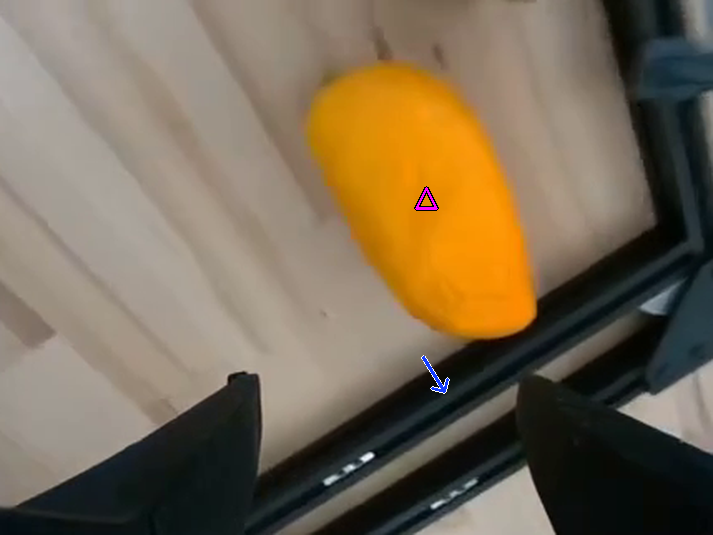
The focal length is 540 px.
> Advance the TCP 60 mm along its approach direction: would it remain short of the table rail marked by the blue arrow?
Yes
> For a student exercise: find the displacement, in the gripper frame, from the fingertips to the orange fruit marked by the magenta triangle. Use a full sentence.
The displacement from the fingertips to the orange fruit marked by the magenta triangle in the end-effector frame is 16 mm to the right, 25 mm up and 85 mm forward.
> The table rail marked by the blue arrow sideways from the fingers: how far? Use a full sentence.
The off-center distance of the table rail marked by the blue arrow from the gripper centerline is 35 mm to the right.
